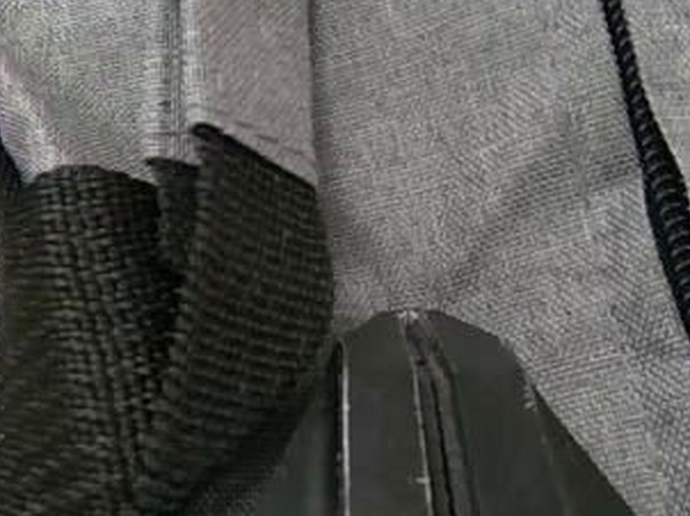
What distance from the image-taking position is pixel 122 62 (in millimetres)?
104

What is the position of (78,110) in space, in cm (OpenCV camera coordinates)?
(-3.1, -1.7, 10.3)

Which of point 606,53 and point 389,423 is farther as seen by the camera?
point 606,53

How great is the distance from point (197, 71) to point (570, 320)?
0.152 ft

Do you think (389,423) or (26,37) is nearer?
(389,423)

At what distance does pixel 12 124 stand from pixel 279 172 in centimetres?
3.5

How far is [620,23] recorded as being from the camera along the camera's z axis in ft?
0.328

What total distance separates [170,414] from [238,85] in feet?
0.124

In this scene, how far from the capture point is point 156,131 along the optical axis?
0.091 meters

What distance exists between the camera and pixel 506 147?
9.9cm

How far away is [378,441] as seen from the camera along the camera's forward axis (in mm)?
69

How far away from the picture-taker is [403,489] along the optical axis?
65mm

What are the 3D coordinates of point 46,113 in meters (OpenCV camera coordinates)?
(-0.035, -0.017, 0.104)

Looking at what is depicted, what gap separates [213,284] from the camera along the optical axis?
8.3cm

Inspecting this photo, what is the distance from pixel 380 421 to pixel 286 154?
3.8 centimetres

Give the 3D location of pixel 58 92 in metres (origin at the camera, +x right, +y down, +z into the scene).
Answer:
(-0.034, -0.019, 0.105)

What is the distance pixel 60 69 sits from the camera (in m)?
0.106

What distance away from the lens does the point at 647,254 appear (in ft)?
0.301
